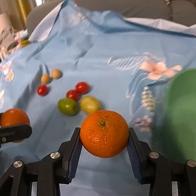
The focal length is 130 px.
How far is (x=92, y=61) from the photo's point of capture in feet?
1.059

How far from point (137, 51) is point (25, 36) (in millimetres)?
675

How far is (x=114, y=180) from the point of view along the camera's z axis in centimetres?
14.0

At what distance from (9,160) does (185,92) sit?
0.359 meters

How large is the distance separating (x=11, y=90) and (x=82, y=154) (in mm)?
304

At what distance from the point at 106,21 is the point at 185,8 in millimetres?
371

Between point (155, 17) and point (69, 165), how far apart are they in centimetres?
60.0

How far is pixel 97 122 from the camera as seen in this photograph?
9.9 centimetres

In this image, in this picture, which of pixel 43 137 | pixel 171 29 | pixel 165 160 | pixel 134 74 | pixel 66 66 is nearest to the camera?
pixel 165 160

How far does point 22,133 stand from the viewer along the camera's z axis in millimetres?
125

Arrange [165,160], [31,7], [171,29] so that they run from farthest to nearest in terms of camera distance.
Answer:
[31,7] > [171,29] > [165,160]

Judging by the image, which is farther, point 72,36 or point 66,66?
point 72,36

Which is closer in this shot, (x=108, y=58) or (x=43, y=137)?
(x=43, y=137)

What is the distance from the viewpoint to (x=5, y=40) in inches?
22.84

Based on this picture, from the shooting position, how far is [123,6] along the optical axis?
1.486ft

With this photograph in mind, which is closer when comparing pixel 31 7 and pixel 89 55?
pixel 89 55

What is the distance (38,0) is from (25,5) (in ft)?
0.470

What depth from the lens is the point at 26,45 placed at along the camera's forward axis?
25.59 inches

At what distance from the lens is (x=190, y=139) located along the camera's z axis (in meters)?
0.171

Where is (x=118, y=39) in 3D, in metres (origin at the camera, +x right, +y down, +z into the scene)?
(0.075, -0.224, 0.453)

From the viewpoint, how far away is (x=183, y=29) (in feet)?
1.261

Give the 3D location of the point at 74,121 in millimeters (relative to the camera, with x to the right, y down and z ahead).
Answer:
(-44, 44, 243)

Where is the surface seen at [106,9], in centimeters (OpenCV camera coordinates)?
(3.3, -38.1, 46.7)
